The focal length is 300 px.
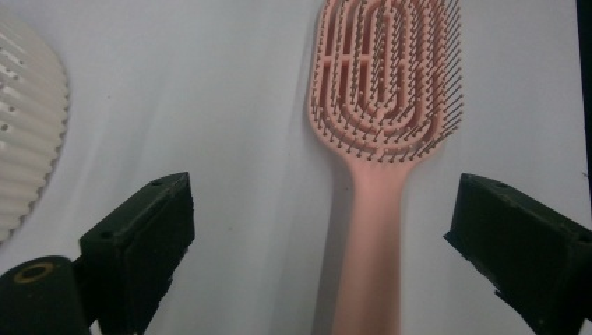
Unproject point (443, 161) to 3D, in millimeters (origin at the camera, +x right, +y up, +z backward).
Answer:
(76, 3, -156)

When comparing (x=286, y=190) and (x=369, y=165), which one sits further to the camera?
(x=286, y=190)

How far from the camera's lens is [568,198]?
0.148 metres

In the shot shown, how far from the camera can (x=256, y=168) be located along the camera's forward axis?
0.524 feet

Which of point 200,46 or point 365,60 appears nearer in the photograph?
point 365,60

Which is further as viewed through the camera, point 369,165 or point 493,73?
point 493,73

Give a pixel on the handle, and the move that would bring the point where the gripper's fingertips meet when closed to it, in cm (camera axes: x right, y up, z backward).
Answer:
(374,236), offset (2.3, -2.1, -1.0)

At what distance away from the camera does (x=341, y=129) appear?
0.478 feet

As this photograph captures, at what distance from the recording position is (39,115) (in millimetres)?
147

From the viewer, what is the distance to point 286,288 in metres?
0.144

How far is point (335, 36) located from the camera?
6.52 inches

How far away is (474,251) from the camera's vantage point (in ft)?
0.282

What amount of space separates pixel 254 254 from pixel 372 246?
5.8cm

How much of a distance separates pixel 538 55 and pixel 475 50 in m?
0.034

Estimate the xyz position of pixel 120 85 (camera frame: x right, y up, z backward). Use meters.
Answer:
(-0.103, 0.048, -0.177)

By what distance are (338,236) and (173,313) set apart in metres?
0.087

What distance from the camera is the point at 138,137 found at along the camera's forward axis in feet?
0.551

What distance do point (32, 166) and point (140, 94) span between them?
0.208ft
